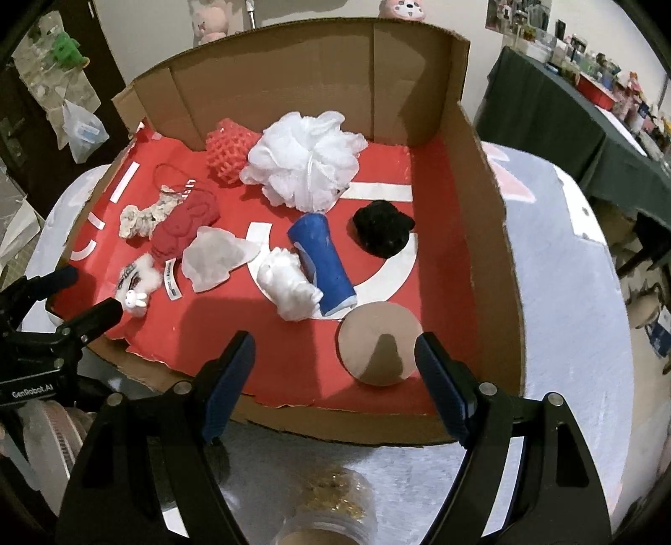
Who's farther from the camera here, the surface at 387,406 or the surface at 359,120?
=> the surface at 359,120
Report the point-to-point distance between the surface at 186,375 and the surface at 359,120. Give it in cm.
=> 26.8 cm
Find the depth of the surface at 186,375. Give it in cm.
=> 14.0 cm
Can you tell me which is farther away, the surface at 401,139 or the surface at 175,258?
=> the surface at 401,139
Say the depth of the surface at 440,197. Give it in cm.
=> 19.5 cm
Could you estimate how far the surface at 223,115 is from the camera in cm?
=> 23.7 cm
